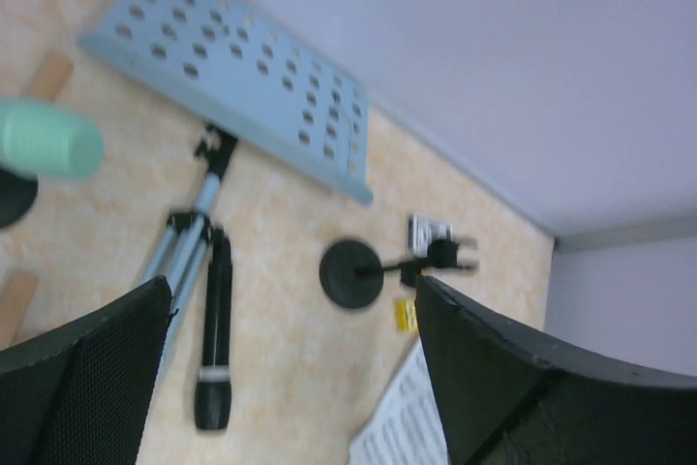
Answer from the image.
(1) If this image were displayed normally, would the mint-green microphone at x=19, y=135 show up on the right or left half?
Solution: left
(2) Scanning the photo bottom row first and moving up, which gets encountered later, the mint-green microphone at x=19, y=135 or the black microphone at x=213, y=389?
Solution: the mint-green microphone
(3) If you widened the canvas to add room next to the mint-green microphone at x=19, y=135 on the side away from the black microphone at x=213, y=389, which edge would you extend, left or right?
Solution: left
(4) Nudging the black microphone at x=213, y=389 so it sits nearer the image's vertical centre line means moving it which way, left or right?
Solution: right
